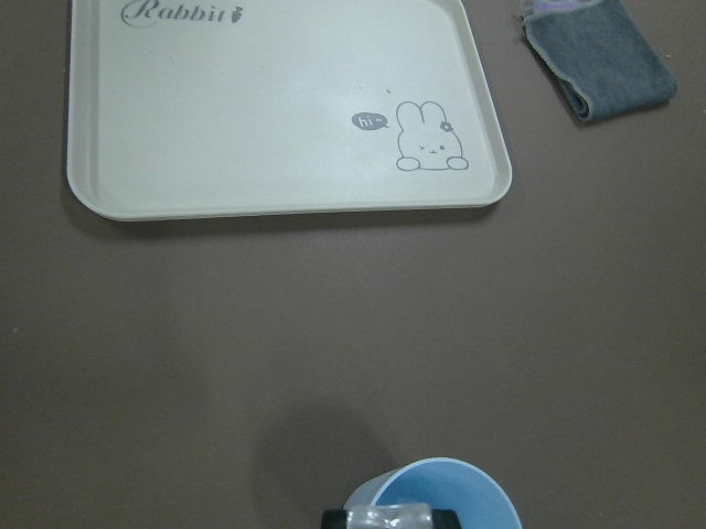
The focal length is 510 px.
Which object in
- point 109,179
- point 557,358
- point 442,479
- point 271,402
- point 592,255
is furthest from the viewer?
point 592,255

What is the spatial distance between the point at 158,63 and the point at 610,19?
1.382 ft

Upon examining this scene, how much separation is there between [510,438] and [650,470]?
106 mm

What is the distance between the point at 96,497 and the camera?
26.4cm

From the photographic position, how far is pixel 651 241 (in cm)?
42.1

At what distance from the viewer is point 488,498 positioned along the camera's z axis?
0.793ft

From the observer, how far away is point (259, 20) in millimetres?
398

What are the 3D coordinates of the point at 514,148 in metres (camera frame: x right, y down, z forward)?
(0.132, -0.098, 0.420)

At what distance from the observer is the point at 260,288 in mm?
325

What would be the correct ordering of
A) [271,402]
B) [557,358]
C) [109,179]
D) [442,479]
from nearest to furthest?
[442,479], [271,402], [109,179], [557,358]

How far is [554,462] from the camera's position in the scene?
333 mm

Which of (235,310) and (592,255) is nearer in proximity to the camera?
(235,310)

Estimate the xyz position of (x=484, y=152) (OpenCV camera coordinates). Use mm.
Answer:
(104, -91, 407)

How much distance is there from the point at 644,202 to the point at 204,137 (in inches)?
14.19

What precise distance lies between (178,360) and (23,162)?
15.7 cm

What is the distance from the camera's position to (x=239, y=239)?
1.092 ft

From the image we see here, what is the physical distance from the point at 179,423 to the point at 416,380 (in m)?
0.145

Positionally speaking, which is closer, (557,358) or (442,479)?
(442,479)

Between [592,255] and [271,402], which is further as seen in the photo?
[592,255]

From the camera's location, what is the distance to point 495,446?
327 millimetres

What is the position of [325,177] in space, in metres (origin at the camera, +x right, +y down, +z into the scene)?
(-0.020, -0.064, 0.363)

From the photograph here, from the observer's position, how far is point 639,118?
1.545ft

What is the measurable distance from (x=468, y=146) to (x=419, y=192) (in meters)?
0.064
